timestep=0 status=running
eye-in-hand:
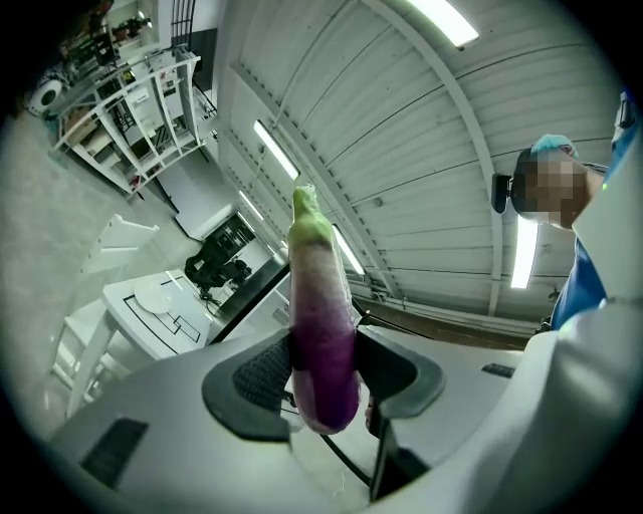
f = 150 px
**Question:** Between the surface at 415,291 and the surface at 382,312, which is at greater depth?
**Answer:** surface at 382,312

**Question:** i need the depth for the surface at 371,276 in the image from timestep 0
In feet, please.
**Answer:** 12.1

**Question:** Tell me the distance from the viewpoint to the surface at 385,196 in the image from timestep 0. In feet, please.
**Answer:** 6.4

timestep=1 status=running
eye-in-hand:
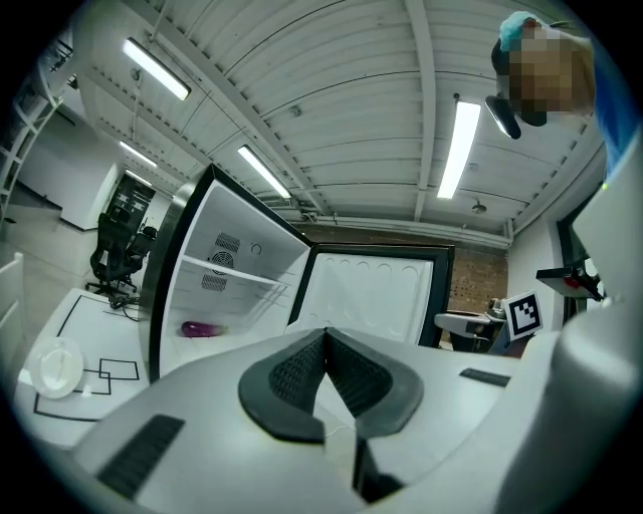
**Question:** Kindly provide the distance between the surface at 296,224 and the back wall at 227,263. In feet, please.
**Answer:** 12.1

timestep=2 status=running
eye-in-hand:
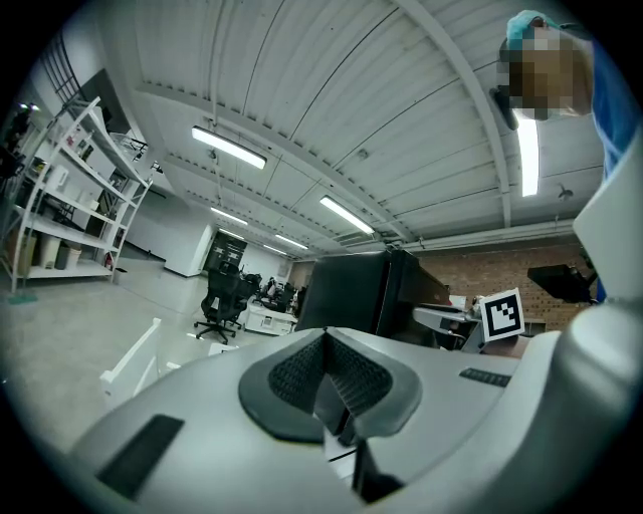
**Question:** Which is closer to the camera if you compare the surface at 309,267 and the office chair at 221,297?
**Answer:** office chair at 221,297

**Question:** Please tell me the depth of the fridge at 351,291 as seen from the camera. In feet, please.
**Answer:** 1.2

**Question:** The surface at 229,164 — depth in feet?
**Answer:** 8.0

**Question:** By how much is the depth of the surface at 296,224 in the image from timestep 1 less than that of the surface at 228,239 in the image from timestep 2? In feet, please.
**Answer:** 2.7

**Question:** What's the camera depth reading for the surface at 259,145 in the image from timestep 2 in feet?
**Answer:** 6.3

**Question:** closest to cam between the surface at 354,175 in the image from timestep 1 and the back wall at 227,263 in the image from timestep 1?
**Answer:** back wall at 227,263 in the image from timestep 1

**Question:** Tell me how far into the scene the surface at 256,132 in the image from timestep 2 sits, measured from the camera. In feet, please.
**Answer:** 5.1

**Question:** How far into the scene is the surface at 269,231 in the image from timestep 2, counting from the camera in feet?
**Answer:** 16.5

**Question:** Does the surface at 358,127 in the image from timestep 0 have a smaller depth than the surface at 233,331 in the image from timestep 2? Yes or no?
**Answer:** Yes

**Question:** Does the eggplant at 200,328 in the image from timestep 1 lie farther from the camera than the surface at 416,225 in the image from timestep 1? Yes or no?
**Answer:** No

